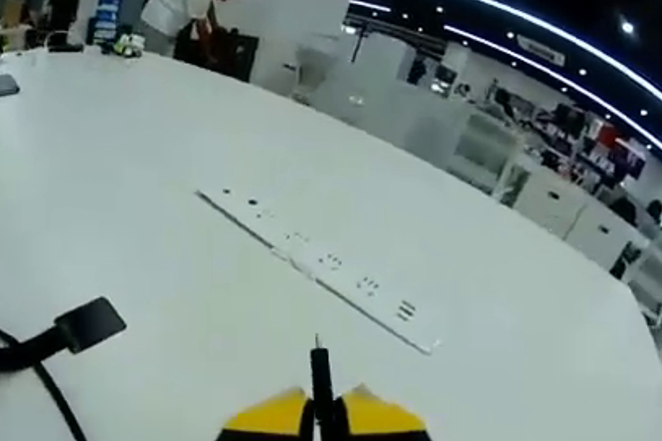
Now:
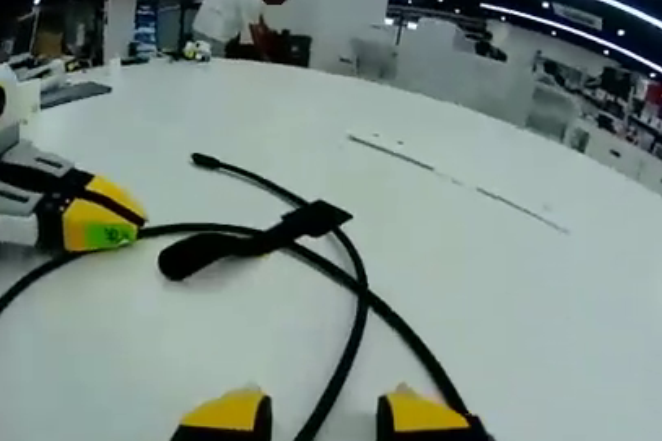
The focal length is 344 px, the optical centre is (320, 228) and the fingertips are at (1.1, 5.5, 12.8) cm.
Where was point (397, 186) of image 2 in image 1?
[227, 266]
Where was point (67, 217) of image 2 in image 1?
out of view
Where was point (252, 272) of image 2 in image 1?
[6, 387]
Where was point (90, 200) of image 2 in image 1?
out of view
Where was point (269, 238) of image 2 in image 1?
[24, 353]
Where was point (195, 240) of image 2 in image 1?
out of view
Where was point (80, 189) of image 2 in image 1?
out of view
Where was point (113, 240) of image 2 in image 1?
out of view
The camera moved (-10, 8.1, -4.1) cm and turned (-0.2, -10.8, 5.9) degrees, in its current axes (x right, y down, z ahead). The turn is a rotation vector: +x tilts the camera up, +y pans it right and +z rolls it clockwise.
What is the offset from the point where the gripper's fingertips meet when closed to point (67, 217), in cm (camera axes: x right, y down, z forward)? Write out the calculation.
In image 1: out of view, so can't triangulate
Estimated depth ≈ 16.3 cm
Right of the camera ≈ -15.0 cm
Down from the camera ≈ -0.7 cm
From the fingertips = (right, down, depth) − fingertips = (-15.0, -0.7, 16.3) − (1.1, 5.5, 12.8) = (-16.1, -6.2, 3.5) cm
Is that point where the fingertips would close? no
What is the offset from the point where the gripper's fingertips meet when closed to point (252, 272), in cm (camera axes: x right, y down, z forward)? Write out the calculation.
In image 1: (6, 387)
Lens distortion: too large to triangulate
Estimated depth ≈ 19.7 cm
Right of the camera = (x − centre x) × depth / focal length = (252 − 320) × 19.7 / 344 = -3.9 cm
Down from the camera = (y − centre y) × depth / focal length = (272 − 228) × 19.7 / 344 = 2.5 cm
From the fingertips = (right, down, depth) − fingertips = (-3.9, 2.5, 19.7) − (1.1, 5.5, 12.8) = (-5.0, -3.0, 6.9) cm
Is that point where the fingertips would close? no
